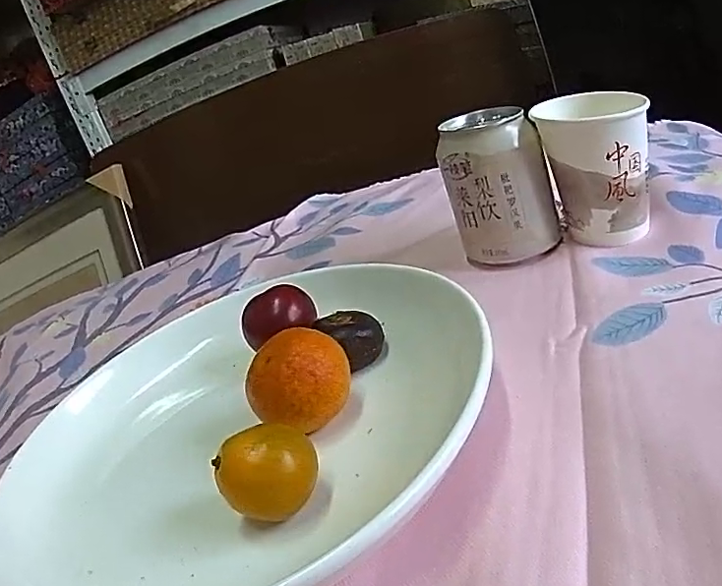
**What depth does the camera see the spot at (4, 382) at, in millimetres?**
Roughly 514mm from the viewpoint.

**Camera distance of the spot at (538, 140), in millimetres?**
Estimated at 346mm.

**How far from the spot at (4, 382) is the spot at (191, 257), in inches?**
Somewhere around 9.0in.

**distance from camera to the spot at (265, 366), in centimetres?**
25.5cm from the camera.

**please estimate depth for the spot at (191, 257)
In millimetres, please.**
It's 615mm away.

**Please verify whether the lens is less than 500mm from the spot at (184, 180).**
no

